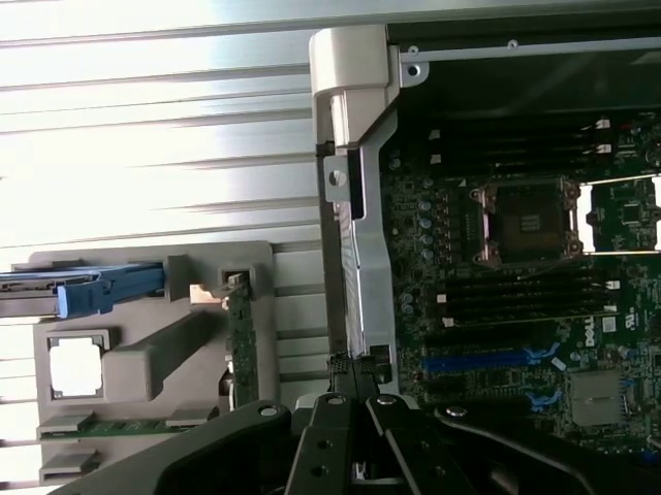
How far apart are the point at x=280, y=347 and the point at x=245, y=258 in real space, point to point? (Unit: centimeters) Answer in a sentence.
The estimated distance from the point at x=245, y=258 to the point at x=280, y=347 is 8.7 centimetres.
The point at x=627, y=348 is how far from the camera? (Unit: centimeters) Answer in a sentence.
Seen from the camera, the point at x=627, y=348 lies at a depth of 35.7 centimetres.
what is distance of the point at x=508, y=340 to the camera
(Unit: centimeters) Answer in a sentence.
The camera sees the point at x=508, y=340 at a depth of 35.4 centimetres.
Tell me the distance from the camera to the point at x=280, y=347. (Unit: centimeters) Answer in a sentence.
The z-distance from the camera to the point at x=280, y=347 is 37.2 centimetres.
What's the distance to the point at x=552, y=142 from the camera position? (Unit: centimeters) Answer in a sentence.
Looking through the camera, the point at x=552, y=142 is about 34.7 centimetres away.
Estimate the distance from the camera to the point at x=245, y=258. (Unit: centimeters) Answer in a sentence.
The distance from the camera to the point at x=245, y=258 comes out to 36.5 centimetres.
